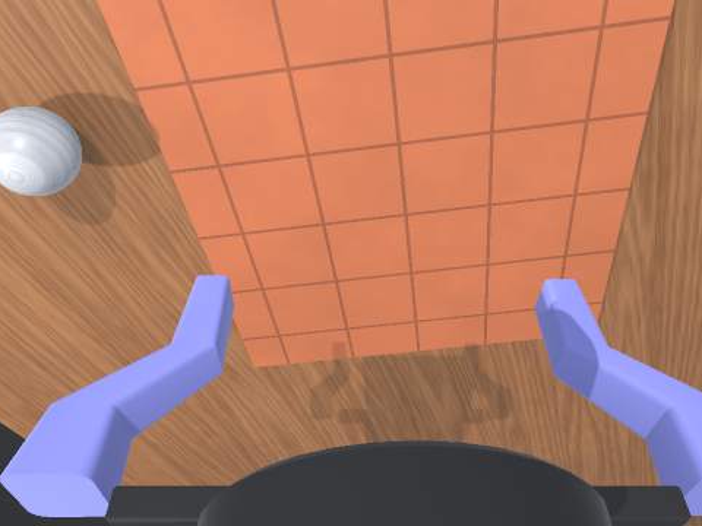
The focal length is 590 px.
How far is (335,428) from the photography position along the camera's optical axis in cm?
47.7

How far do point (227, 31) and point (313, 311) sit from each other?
0.18 metres

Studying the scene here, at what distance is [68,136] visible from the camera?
0.859 feet

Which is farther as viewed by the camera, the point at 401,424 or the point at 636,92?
the point at 401,424

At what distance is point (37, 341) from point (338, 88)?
0.27 metres

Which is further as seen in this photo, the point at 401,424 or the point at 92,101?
the point at 401,424

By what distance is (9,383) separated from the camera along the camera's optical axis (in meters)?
0.42

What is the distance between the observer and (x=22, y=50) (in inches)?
10.05

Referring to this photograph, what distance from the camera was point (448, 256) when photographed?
1.119 feet

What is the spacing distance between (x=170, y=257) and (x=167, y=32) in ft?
0.44

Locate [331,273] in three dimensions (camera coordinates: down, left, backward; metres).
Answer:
(0.007, 0.012, -0.350)

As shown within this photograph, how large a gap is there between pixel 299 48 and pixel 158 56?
0.06 m

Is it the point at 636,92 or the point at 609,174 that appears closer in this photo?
the point at 636,92

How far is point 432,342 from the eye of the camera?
1.303 feet

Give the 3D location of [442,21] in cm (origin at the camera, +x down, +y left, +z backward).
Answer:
(-10.2, -3.9, -24.6)

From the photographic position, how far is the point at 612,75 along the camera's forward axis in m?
0.26

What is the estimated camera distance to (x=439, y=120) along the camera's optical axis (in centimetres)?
27.9
